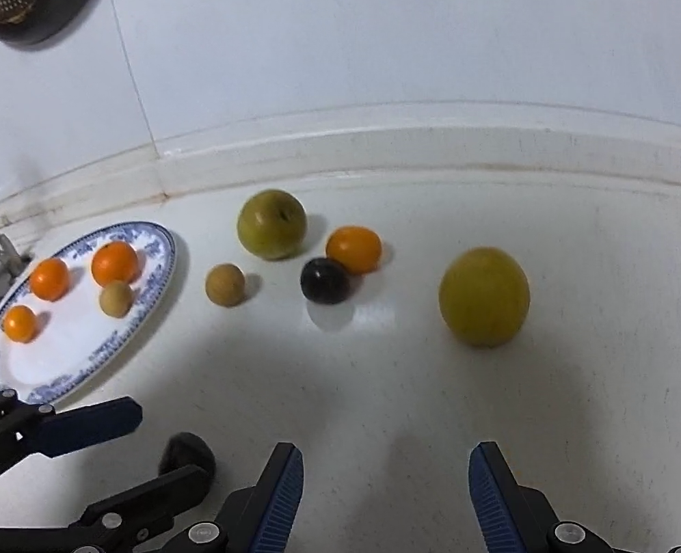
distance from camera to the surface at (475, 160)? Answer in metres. 0.364 metres.
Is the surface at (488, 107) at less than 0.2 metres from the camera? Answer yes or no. no
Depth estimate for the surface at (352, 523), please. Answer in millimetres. The camera is 153 millimetres from the surface at (352, 523).
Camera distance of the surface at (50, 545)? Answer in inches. The depth is 3.3 inches.
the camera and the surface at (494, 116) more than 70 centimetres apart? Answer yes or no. no
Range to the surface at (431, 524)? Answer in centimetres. I'd estimate 14.7 centimetres.
